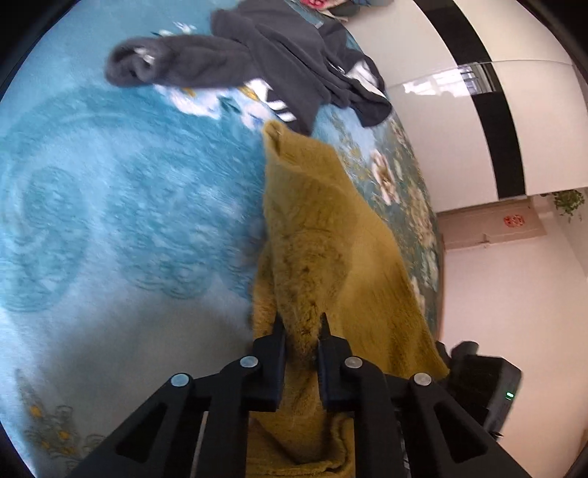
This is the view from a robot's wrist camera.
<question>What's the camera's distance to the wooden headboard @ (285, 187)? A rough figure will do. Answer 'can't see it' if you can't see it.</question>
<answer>can't see it</answer>
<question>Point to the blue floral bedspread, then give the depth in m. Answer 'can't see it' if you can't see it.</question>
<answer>(110, 221), 0.11 m</answer>
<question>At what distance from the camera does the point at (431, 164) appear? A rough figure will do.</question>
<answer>1.34 m</answer>
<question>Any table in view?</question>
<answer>No</answer>
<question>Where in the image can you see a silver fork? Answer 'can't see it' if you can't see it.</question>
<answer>can't see it</answer>
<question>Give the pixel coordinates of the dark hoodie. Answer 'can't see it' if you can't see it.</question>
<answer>(265, 66)</answer>
